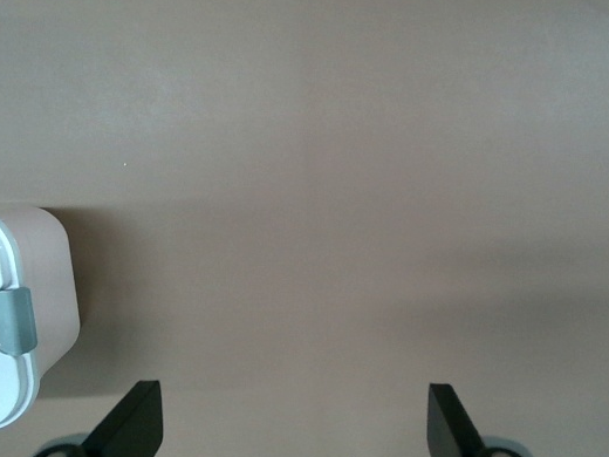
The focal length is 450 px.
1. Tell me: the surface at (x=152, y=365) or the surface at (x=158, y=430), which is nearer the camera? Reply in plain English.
The surface at (x=158, y=430) is nearer the lens.
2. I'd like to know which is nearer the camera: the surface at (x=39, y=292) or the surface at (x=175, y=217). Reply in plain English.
The surface at (x=39, y=292) is in front.
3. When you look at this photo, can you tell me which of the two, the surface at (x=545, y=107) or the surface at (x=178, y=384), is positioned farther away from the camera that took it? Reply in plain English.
The surface at (x=178, y=384) is the more distant one.
